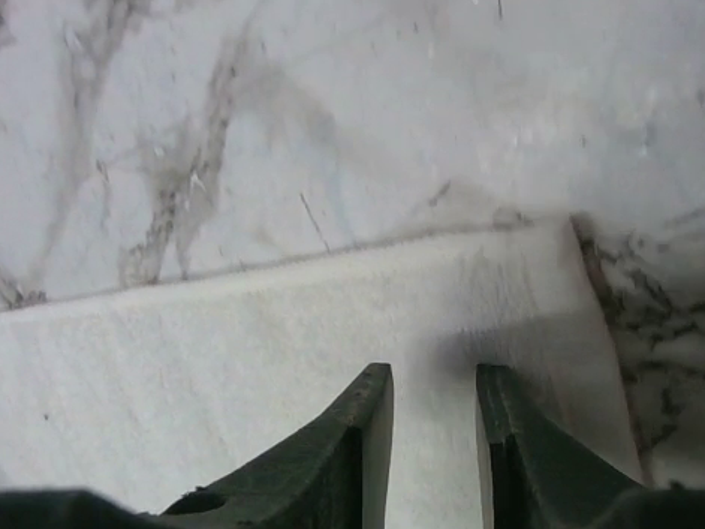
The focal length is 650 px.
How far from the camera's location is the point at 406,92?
14.6 centimetres

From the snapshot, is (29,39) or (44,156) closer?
(29,39)

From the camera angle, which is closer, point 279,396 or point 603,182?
point 603,182

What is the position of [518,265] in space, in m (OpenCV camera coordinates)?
(0.036, 0.000, 0.137)

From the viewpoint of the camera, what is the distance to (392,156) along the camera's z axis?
154mm

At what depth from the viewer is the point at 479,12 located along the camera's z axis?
0.13 metres

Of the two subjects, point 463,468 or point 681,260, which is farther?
point 463,468

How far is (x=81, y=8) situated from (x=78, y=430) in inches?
8.64

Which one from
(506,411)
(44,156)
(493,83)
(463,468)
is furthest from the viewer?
(44,156)

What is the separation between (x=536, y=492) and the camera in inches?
2.88

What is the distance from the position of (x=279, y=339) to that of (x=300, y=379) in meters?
0.01

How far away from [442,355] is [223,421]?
118 millimetres

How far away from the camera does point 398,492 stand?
0.19 m

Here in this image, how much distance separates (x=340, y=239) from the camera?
17.6cm

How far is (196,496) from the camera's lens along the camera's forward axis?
79 mm

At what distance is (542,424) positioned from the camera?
9.8cm

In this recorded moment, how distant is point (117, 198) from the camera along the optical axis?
0.25 metres

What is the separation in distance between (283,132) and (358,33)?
3.8 cm

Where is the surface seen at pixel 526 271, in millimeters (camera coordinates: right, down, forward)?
(37, 2, 136)

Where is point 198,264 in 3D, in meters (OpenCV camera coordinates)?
(-0.050, 0.000, 0.229)

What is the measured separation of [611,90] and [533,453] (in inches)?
2.63

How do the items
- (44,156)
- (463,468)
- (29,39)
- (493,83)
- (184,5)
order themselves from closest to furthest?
(493,83) < (463,468) < (184,5) < (29,39) < (44,156)

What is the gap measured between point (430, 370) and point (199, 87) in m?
0.10
